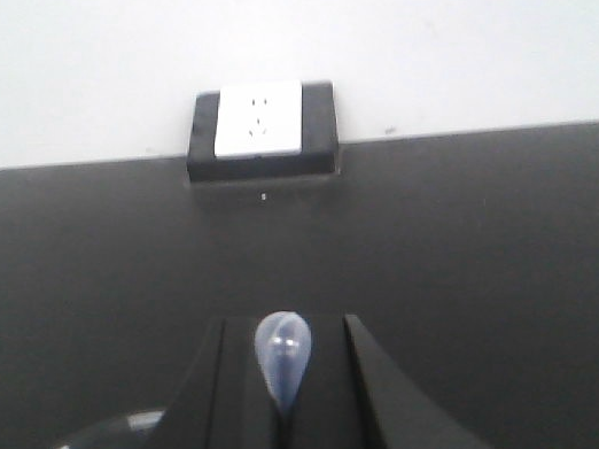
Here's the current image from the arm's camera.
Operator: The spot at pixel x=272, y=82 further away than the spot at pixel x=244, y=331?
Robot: yes
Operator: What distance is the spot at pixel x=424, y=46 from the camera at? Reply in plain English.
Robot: It's roughly 22.3 inches from the lens.
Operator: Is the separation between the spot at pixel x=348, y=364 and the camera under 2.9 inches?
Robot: no
